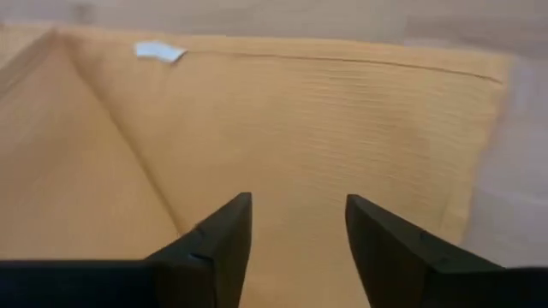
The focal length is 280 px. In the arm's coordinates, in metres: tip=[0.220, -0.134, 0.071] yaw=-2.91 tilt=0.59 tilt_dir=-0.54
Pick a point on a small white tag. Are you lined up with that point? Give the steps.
Small white tag: pixel (158, 51)
Where the gripper would land: (344, 188)
Gap right in the picture ≈ -0.161 m
Gap up in the picture ≈ 0.116 m
Picture right, in the arm's axes = (cos(yaw), sin(yaw)) = (cos(-2.91), sin(-2.91)) = (-0.973, -0.230)
Picture up, in the arm's axes = (-sin(yaw), cos(yaw)) = (0.230, -0.973)
Move = gap right × picture right + gap up × picture up = -0.161 × (-0.973, -0.230) + 0.116 × (0.230, -0.973) = (0.183, -0.076) m
Goal = tip + move = (0.220, -0.134) + (0.183, -0.076) = (0.403, -0.210) m
Length of the move = √(0.183² + (-0.076)²) = 0.198 m
Lined up (within 0.02 m)? 0.198 ≥ 0.02, so no
